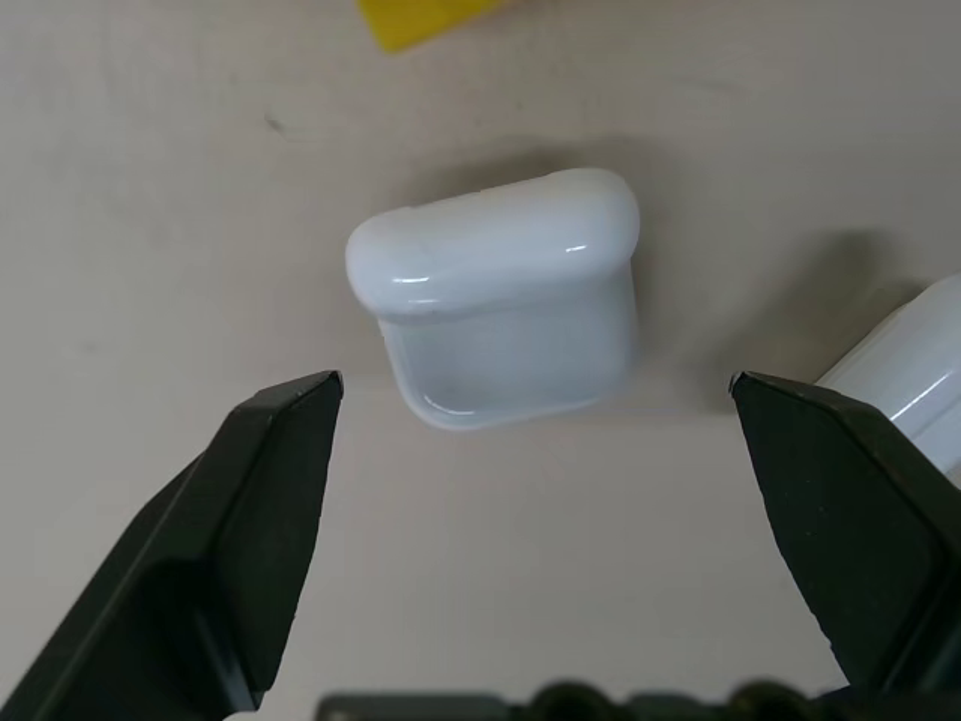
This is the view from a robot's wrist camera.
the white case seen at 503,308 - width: 4.4 cm
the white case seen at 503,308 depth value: 9.7 cm
